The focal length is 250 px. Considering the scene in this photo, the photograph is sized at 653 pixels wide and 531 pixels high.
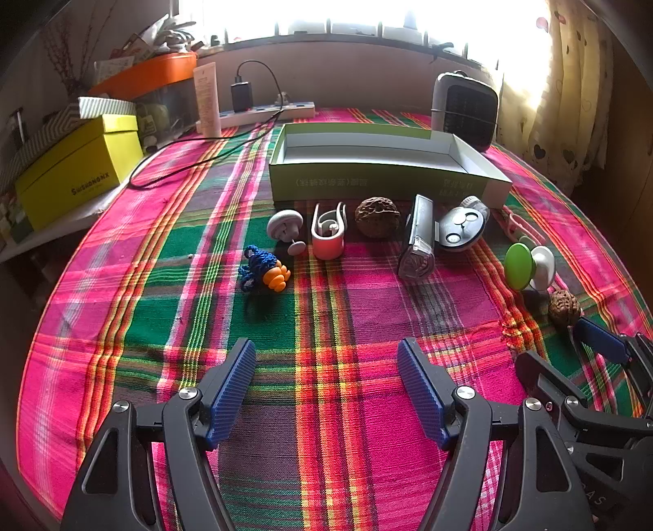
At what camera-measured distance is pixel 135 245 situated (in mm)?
179

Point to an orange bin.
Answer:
(151,78)

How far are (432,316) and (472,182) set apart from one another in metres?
0.15

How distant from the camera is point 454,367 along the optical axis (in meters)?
0.11

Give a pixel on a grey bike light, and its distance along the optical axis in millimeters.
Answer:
[418,237], 140 millimeters

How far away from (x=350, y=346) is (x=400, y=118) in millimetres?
552

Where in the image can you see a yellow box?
[78,172]

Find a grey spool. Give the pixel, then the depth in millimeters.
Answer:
(286, 229), 161 millimeters

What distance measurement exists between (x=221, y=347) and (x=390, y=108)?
2.377ft

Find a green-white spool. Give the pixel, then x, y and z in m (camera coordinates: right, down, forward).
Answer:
[529, 268], at (0.134, -0.006, 0.127)

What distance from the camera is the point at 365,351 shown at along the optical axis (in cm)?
12.2

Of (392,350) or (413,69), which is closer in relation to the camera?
(392,350)

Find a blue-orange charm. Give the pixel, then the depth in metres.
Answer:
[265,274], 0.137 metres

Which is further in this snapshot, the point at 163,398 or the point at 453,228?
the point at 453,228

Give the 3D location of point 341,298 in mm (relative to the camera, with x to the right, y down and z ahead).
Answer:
(8, 12, 144)

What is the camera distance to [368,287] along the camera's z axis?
14.9cm

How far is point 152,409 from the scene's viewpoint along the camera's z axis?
0.06 m

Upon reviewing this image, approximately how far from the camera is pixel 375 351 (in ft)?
0.40

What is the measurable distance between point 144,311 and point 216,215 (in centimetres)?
10.5

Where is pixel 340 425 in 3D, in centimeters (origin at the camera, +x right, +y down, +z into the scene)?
(0.6, 6.5, 9.7)

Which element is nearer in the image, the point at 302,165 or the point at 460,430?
the point at 460,430

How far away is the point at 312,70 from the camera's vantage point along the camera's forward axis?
49.5 centimetres

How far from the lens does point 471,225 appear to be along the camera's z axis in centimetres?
15.8
